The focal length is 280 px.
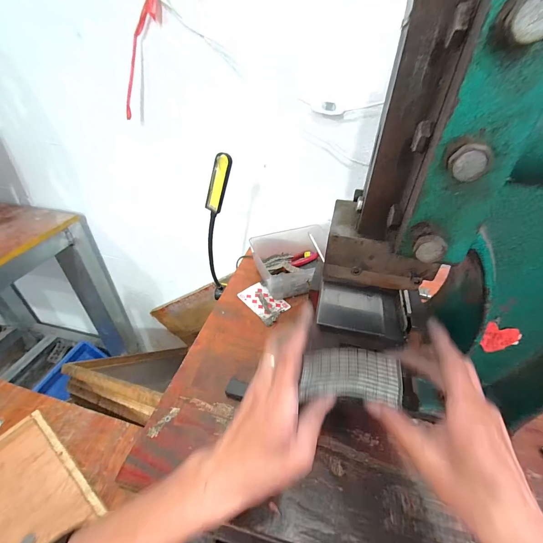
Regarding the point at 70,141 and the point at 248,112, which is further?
the point at 70,141

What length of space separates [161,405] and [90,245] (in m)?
0.66

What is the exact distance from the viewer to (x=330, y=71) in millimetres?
418

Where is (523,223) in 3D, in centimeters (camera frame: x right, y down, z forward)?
(21.5, -4.1, 24.2)

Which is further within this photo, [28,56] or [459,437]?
[28,56]

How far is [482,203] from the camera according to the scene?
6.52 inches

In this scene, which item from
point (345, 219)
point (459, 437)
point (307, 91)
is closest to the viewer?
point (459, 437)

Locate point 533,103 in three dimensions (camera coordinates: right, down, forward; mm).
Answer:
(124, -80, 135)

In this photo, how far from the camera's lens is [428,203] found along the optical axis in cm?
17.4

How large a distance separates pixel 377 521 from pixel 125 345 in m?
1.04

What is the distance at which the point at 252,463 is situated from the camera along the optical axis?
0.20 m

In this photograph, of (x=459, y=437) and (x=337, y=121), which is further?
(x=337, y=121)

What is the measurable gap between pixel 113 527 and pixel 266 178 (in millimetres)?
556

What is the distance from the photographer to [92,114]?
617mm

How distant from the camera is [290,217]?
65.0cm

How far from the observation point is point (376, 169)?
9.02 inches

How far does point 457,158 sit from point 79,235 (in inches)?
35.52

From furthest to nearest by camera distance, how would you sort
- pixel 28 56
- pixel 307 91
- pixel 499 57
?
pixel 28 56 > pixel 307 91 > pixel 499 57

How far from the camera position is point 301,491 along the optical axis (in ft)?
0.95

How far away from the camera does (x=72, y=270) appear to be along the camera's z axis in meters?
0.83

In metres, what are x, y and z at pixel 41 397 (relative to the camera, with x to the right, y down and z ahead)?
(-0.485, 0.267, 0.599)

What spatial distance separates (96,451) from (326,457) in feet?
1.49

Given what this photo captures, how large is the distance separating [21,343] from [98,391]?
0.92 m
